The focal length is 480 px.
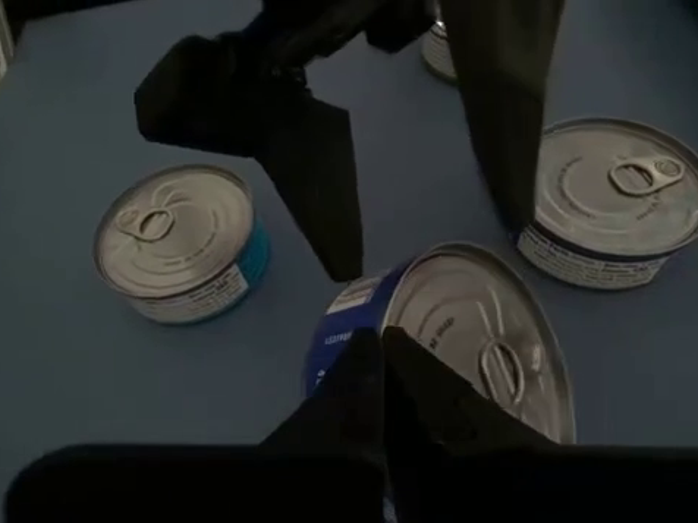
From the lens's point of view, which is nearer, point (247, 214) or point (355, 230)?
point (355, 230)

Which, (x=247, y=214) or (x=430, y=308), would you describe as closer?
(x=430, y=308)

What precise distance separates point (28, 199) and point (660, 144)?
369 mm

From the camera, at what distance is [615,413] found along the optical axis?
0.196 m

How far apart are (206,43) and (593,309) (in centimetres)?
20.0

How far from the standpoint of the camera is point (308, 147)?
6.36 inches

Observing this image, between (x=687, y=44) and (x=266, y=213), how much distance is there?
29.6cm

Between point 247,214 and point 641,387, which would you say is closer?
point 641,387

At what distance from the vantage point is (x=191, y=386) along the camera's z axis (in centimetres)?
22.0

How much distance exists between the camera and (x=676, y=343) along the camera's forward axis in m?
0.210

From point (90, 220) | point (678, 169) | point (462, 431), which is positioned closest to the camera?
point (462, 431)

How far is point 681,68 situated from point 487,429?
1.126 ft

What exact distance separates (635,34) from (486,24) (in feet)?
0.967

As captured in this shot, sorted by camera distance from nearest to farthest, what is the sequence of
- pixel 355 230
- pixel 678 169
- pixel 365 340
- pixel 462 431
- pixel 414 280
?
pixel 462 431 < pixel 365 340 < pixel 414 280 < pixel 355 230 < pixel 678 169

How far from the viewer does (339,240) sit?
0.505ft

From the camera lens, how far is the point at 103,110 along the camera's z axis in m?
0.351

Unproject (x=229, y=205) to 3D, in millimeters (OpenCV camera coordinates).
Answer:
(-61, -28, 241)

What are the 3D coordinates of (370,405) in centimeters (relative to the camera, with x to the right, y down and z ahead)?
(0.3, 2.1, 6.9)

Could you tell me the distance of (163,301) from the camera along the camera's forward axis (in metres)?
0.220

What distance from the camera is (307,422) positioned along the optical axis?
0.206 ft

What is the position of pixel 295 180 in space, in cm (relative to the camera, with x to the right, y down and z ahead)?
(-1.8, -2.6, 15.6)

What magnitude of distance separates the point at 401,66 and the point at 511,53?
24.6cm

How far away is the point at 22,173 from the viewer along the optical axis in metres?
0.321
